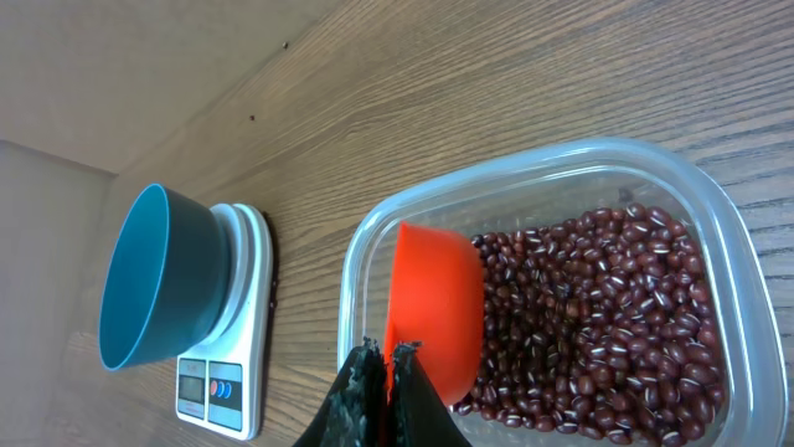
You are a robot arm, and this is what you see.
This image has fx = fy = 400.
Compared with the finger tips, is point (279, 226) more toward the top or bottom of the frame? top
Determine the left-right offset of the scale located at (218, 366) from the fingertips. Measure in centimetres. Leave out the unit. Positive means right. -16.6
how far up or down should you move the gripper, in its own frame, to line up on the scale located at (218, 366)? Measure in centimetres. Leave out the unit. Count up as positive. -21.0
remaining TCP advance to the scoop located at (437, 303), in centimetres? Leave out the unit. 2.8
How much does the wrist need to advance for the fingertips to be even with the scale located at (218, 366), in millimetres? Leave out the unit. 213
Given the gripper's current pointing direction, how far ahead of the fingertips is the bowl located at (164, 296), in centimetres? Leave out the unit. 18.1
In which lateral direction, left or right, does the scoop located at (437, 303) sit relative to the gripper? right
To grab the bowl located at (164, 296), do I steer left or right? left
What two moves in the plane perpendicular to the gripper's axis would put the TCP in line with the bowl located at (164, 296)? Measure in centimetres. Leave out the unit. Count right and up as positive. [-17.6, -10.8]
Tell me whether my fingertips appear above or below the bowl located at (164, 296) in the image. below
